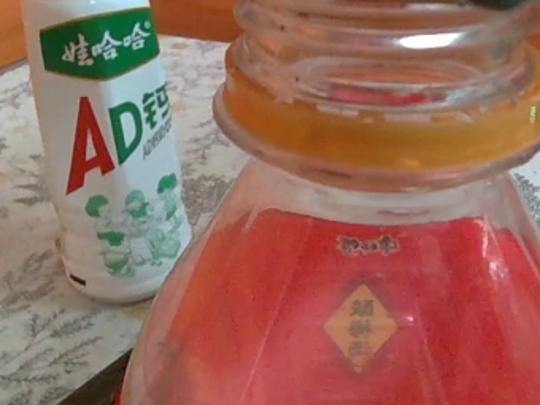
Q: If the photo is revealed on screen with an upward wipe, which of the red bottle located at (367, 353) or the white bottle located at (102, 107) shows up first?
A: The red bottle.
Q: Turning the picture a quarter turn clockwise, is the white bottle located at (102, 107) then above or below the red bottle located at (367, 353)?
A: Above.
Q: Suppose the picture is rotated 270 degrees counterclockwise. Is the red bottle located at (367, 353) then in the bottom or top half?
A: Bottom.
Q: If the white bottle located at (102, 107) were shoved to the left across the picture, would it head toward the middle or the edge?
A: The edge.
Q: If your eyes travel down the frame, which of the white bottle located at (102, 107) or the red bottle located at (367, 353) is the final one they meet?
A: The red bottle.
